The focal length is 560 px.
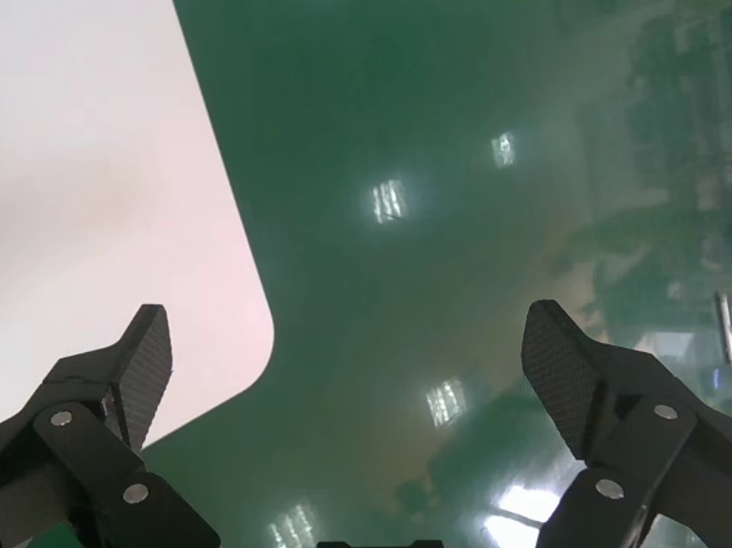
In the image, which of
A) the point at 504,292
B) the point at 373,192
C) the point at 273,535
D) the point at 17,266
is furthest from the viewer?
the point at 504,292

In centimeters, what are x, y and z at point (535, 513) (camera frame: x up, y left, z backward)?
(-37.0, -25.8, -88.0)

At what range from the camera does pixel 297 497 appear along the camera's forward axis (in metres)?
0.512

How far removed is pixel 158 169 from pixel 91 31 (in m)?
0.106

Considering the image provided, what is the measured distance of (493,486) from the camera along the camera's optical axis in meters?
0.785

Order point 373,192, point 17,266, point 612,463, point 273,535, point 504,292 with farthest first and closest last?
point 504,292 → point 373,192 → point 273,535 → point 17,266 → point 612,463

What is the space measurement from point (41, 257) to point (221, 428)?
0.646ft

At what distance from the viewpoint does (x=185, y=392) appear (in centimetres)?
43.1

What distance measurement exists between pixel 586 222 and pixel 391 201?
61.9 cm

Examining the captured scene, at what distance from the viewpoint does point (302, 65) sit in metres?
0.559

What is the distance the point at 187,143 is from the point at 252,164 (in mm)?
68

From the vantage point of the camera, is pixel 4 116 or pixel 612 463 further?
pixel 4 116

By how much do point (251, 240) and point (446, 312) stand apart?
1.040ft

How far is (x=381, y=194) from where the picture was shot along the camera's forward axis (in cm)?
63.9

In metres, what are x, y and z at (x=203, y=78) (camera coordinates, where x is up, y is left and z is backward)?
(0.165, 0.137, -0.465)

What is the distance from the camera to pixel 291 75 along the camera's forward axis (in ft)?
1.789

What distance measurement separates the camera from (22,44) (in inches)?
13.98

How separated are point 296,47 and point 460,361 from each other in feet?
1.413

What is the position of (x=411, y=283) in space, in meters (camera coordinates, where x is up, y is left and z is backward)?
(-0.011, -0.051, -0.670)

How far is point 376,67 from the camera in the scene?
25.55 inches

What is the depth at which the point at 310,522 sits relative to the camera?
1.714 feet

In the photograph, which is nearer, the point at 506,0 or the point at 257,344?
the point at 257,344
